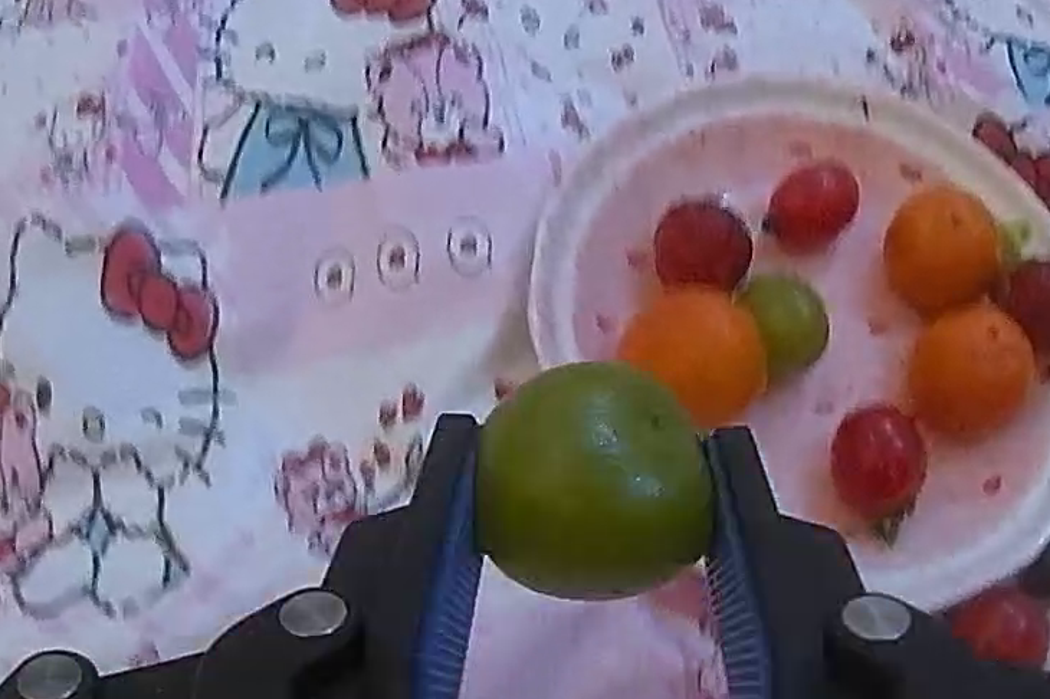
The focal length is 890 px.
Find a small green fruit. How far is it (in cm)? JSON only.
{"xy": [787, 320], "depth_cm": 26.8}
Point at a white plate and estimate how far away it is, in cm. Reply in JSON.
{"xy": [571, 238], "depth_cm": 28.4}
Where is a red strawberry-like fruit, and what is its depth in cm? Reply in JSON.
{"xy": [1042, 305], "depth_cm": 27.0}
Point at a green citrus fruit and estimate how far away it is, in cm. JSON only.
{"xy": [593, 499], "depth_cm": 9.9}
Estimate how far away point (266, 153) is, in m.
0.291
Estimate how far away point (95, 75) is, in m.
0.284
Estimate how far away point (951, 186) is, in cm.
30.2
